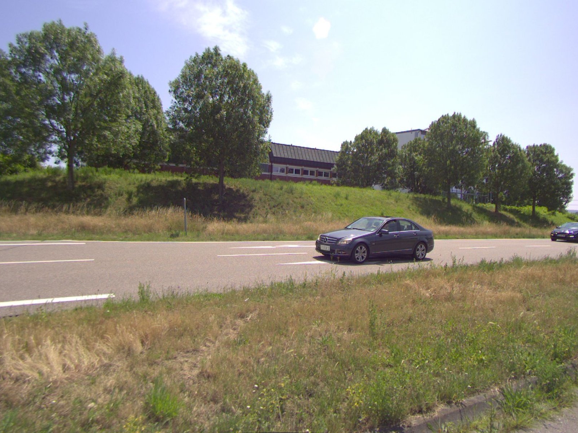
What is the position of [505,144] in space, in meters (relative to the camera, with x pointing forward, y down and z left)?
(45.21, -8.69, -27.12)

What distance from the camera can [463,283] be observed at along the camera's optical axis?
6.35m

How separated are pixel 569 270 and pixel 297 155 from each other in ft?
146

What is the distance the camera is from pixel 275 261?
9953 millimetres

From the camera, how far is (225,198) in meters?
27.2

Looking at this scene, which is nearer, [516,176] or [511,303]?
[511,303]

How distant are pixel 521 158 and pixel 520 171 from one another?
75.8 inches

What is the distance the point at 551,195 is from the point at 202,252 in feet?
180

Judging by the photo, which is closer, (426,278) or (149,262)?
(426,278)

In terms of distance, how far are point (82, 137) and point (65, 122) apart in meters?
2.66

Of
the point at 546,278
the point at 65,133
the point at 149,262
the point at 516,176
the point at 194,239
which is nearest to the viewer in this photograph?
the point at 546,278

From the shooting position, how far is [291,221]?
64.5ft

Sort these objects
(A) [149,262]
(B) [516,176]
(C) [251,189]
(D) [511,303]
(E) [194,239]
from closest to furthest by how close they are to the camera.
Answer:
(D) [511,303]
(A) [149,262]
(E) [194,239]
(C) [251,189]
(B) [516,176]

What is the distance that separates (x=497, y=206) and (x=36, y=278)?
5355cm

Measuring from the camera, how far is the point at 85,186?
23.3 m

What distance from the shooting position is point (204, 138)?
909 inches

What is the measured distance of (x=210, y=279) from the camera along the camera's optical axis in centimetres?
746

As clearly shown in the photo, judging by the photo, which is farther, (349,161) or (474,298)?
(349,161)

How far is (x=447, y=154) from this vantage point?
3834cm

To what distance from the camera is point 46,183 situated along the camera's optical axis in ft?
74.2

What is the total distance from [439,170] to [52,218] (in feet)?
131

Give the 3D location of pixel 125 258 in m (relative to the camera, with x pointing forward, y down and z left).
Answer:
(9.34, 1.06, 4.35)

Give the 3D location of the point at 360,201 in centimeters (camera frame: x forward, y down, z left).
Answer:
(3416, -139, -682)
